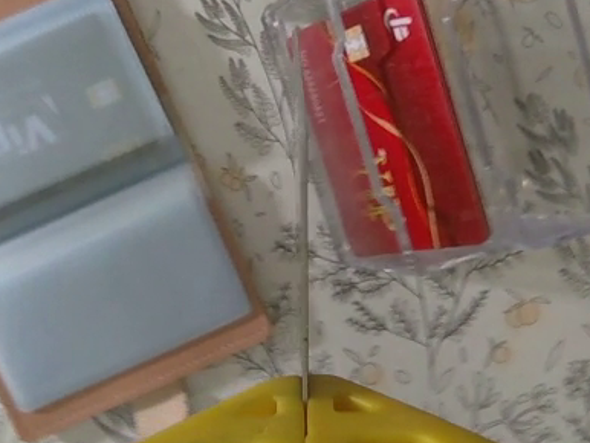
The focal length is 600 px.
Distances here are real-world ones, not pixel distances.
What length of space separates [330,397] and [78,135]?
162 mm

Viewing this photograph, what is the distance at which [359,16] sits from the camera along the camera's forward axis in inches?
7.55

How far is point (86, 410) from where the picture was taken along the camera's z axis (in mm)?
230

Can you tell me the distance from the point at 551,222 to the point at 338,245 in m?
0.087

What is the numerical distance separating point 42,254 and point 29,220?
1.3 centimetres

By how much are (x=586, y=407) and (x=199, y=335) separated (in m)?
0.164

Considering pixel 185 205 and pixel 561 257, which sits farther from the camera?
pixel 561 257

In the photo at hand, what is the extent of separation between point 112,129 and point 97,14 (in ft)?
0.135

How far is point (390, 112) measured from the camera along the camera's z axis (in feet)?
0.641

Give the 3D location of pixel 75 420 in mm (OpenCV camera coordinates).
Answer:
(-83, 75, 231)

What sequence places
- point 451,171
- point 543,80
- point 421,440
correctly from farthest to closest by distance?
point 543,80
point 451,171
point 421,440

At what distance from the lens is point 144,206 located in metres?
0.218

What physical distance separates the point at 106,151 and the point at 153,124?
0.020 meters

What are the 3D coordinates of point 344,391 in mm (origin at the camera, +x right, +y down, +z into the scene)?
(7, 24, 85)

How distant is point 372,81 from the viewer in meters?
0.196

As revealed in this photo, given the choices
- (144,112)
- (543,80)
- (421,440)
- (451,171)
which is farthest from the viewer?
(543,80)

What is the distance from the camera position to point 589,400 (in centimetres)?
25.4

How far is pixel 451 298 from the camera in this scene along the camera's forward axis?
0.243 metres

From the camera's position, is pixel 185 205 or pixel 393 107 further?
pixel 185 205

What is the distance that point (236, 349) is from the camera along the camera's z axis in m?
0.232

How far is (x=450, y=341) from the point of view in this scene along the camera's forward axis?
0.806 ft

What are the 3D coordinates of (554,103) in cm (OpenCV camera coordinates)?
(10.4, -4.7, 23.5)

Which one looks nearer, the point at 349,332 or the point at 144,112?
the point at 144,112
